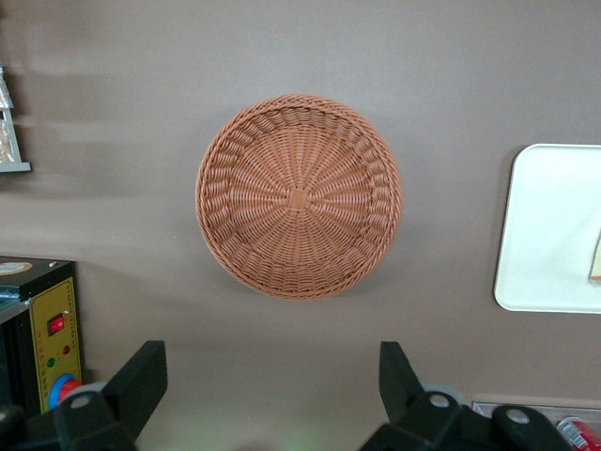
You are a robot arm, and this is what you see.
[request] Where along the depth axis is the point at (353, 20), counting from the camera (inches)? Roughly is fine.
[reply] About 20 in.
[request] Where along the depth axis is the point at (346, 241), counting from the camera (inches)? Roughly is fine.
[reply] About 22 in.
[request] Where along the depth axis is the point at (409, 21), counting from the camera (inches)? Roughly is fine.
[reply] About 20 in.
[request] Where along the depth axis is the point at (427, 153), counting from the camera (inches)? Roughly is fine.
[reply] About 22 in.
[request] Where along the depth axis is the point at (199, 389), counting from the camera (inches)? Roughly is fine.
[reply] About 26 in.
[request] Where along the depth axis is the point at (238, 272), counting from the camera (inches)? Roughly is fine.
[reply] About 22 in.
